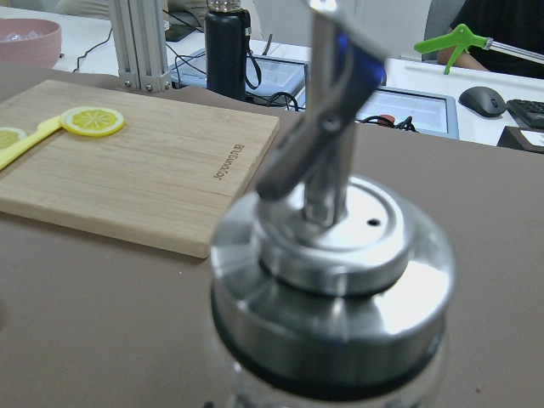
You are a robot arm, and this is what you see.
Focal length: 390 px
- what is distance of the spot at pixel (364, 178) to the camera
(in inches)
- 16.2in.
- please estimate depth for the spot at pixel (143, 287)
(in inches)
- 11.1in.
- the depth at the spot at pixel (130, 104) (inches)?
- 19.2in.
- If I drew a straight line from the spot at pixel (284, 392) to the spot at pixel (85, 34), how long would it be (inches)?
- 50.0in.
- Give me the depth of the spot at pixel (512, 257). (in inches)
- 12.8in.
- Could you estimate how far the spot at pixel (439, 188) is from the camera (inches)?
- 15.9in.
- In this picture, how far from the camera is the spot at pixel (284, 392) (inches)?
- 6.2in.
